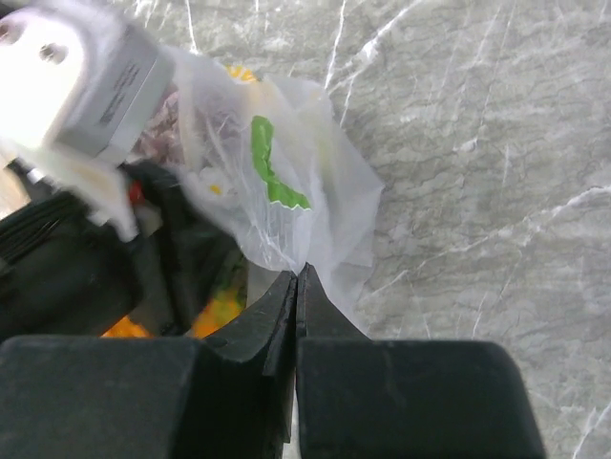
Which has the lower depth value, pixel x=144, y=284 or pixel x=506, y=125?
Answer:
Pixel x=144, y=284
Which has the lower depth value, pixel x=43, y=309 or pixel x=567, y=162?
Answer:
Pixel x=43, y=309
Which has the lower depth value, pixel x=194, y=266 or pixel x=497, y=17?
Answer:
Pixel x=194, y=266
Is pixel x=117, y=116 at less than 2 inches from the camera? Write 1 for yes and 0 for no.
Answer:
0
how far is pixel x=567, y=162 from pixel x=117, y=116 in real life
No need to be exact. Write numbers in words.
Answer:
Ten inches
